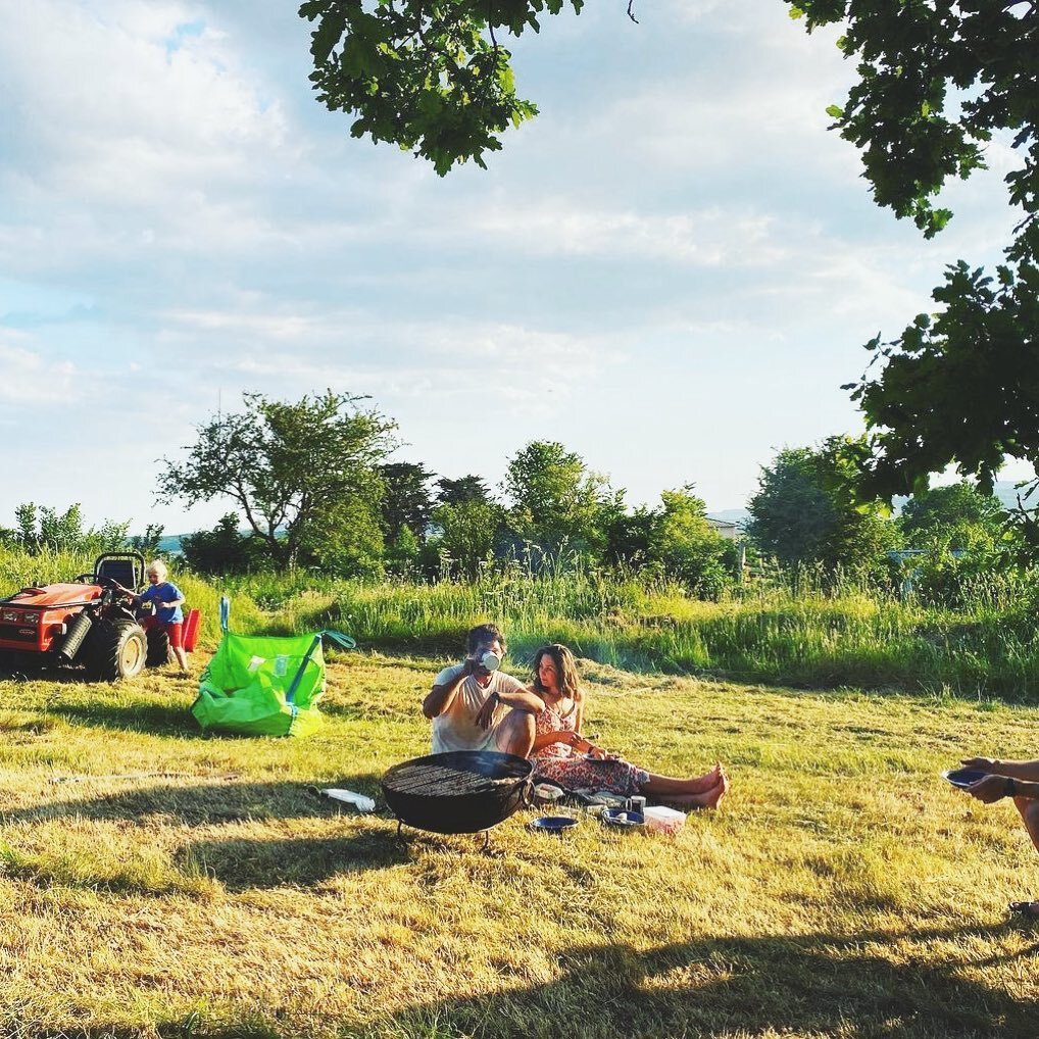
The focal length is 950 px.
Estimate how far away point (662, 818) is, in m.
4.527
